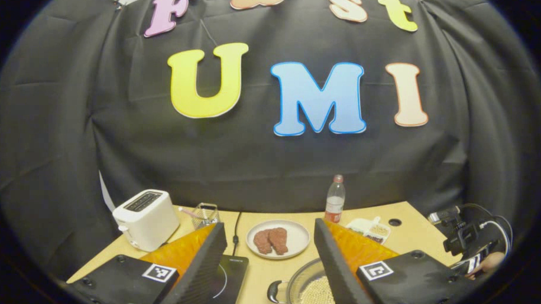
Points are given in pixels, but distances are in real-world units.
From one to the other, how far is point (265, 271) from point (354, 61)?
89.2 cm

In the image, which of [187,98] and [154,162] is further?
[154,162]

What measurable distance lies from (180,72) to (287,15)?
20.87 inches

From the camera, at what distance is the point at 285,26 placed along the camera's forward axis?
60.5cm

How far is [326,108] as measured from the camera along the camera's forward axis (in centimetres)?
65.3

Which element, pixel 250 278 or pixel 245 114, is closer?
pixel 250 278

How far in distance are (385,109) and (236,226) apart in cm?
77.9

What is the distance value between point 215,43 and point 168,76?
0.250 metres

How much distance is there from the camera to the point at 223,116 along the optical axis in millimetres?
674

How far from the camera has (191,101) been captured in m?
0.666

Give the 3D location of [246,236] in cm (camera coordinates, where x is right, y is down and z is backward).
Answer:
(-7.7, 32.6, -57.7)

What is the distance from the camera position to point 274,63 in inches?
25.26

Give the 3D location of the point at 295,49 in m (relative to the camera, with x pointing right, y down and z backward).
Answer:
(0.102, -0.446, -0.627)

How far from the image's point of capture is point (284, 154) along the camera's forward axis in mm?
704

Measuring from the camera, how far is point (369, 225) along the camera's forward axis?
1.887 feet

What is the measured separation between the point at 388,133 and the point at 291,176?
1.465ft

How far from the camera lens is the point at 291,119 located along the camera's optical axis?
672 mm

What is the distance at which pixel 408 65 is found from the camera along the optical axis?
58.8 centimetres

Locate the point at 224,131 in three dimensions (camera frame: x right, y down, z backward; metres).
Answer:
(-0.173, -0.087, -0.691)

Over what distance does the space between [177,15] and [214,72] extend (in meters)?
0.474

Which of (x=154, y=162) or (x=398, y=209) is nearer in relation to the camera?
(x=398, y=209)
